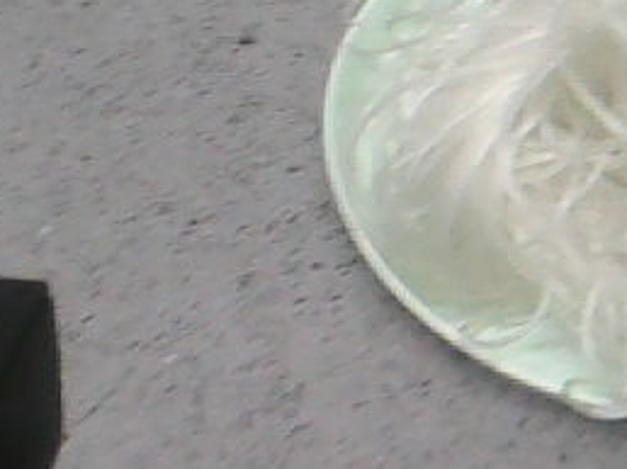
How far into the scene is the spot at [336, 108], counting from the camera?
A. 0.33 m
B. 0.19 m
A

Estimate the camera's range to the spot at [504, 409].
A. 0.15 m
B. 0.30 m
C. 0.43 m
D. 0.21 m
B

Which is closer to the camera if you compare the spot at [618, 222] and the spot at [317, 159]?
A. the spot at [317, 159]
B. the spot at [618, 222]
B

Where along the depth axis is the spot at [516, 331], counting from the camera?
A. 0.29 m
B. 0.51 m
A

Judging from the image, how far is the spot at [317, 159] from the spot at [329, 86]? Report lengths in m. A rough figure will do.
0.02 m

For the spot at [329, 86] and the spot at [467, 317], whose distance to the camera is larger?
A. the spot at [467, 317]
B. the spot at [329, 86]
B

